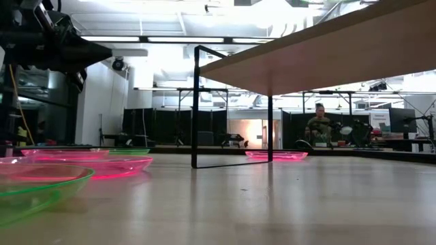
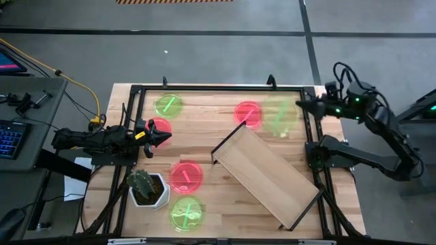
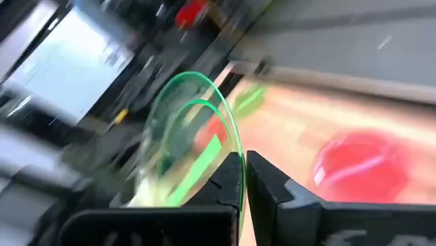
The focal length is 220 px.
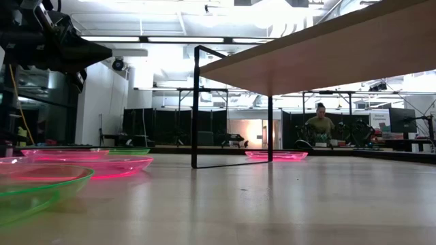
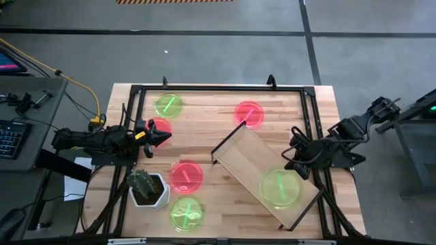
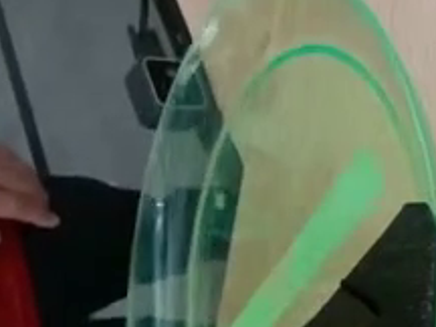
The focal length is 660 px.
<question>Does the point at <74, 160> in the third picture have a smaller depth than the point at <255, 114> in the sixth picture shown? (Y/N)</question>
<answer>N</answer>
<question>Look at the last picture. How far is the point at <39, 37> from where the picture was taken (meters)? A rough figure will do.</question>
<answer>2.5</answer>
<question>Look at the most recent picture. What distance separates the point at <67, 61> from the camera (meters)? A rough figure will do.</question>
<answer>2.4</answer>
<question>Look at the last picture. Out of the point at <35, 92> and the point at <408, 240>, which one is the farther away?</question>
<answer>point at <35, 92></answer>
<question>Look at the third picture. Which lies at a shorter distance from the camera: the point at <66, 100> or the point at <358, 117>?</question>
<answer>point at <358, 117></answer>
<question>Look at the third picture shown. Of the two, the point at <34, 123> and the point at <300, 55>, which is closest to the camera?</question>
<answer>point at <300, 55></answer>
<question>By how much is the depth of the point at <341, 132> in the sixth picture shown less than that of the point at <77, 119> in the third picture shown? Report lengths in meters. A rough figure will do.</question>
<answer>3.0</answer>
